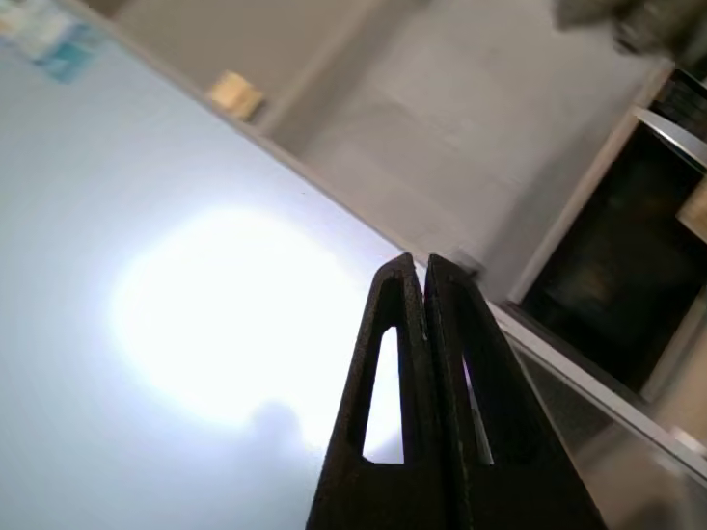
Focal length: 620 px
Query: Measure how far pixel column 437, row 107 and pixel column 297, row 484 are from each other. Answer in mm.
Result: 1084 millimeters
Query: Pixel column 97, row 57 closer than pixel column 521, row 213? (Y/N)
Result: Y
Query: Depth reading at pixel column 8, row 170 (mm)?
Result: 674 millimeters
Query: is pixel column 437, row 107 behind pixel column 297, row 484 depth-wise
(Y/N)
Result: Y
Query: At what distance from the camera does pixel column 310, row 35 appear (mm)?
Result: 1441 millimeters
Query: What's the distance to pixel column 259, row 300 from the camera position (mm)?
Result: 662 millimeters
